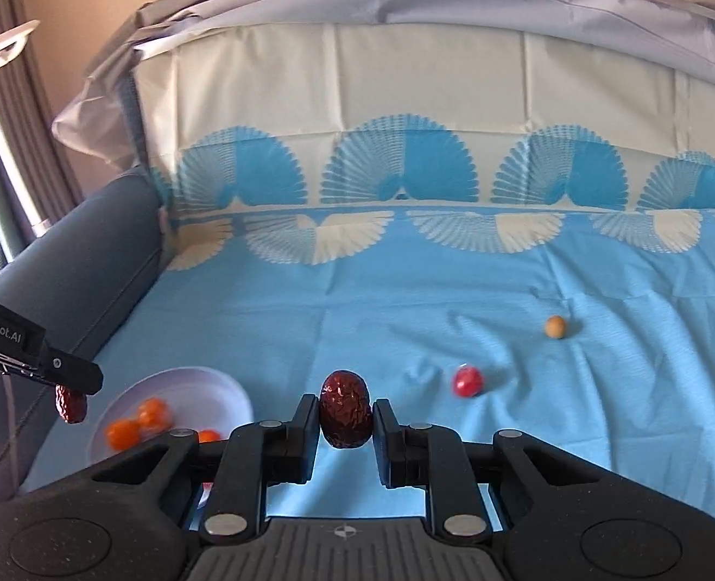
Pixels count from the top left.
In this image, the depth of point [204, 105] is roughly 628mm.
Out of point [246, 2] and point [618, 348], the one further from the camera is point [246, 2].
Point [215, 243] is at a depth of 706mm.
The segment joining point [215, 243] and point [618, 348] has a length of 653mm.
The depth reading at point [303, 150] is 651mm.
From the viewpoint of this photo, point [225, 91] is 616mm away.
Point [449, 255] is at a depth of 571mm.
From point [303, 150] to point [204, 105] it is 200mm.
